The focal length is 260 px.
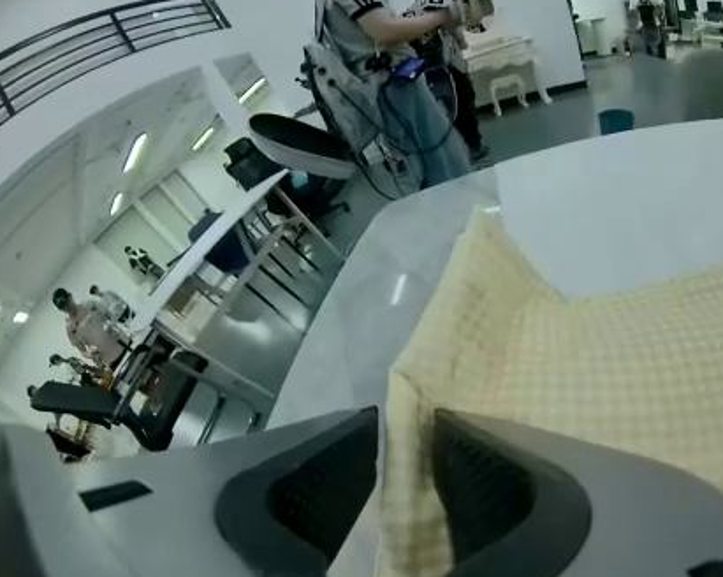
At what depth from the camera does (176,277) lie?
126.3 cm

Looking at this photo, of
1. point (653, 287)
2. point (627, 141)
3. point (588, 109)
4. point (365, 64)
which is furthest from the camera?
point (588, 109)

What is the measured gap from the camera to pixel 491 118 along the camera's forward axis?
2465 millimetres

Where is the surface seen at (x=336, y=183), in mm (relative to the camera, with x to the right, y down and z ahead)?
(-318, -1251, 3083)

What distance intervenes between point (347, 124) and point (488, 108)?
9.352ft

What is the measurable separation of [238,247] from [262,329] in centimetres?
70.5

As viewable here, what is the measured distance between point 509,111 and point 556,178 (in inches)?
125.91

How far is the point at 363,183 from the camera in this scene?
2.957m

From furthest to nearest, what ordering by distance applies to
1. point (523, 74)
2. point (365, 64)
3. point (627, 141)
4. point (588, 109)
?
point (523, 74) > point (588, 109) > point (365, 64) > point (627, 141)

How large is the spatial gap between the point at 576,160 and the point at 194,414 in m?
2.503

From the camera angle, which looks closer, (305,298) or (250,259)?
(250,259)

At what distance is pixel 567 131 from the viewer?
1.583m

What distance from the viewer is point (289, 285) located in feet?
7.237

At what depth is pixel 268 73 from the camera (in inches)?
127.39

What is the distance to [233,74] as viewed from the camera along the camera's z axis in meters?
3.668

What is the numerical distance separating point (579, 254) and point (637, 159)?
0.185m

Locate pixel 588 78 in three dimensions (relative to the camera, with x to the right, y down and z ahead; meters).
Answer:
(2.861, -2.829, 2.111)

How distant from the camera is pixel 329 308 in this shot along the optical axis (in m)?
0.325

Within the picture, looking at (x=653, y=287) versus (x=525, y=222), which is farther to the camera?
(x=525, y=222)

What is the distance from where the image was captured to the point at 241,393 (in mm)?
1608

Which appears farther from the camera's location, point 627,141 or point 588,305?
point 627,141

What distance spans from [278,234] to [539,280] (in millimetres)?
1836

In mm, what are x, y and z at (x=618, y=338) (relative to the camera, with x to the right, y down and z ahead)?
(159, 34, 118)
